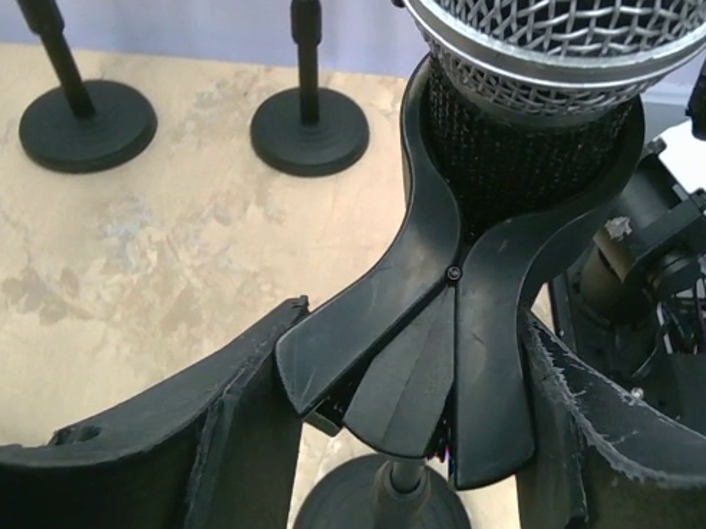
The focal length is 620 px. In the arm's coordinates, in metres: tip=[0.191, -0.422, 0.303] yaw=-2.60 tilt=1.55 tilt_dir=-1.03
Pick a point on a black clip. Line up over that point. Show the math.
Black clip: pixel (458, 301)
Going straight down, the gripper lands at: (411, 320)
Offset right in the image: about 0.008 m
Offset up in the image: about -0.015 m (as if seen from straight overhead; perspective puts the point's pixel above the landing spot)
Image right, in the arm's axes = (cos(yaw), sin(yaw)) = (cos(-2.60), sin(-2.60)) = (-0.857, -0.516)
Image up, in the arm's axes = (-sin(yaw), cos(yaw)) = (0.516, -0.857)
Move = offset right * image right + offset up * image up = 0.008 * (-0.857, -0.516) + (-0.015) * (0.516, -0.857) = (-0.015, 0.009) m
New position = tip + move = (0.191, -0.422) + (-0.015, 0.009) = (0.176, -0.413) m
Distance to move = sqrt((-0.015)^2 + 0.009^2) = 0.017 m
Lined up to begin with (within 0.02 m)? 0.017 < 0.02, so yes
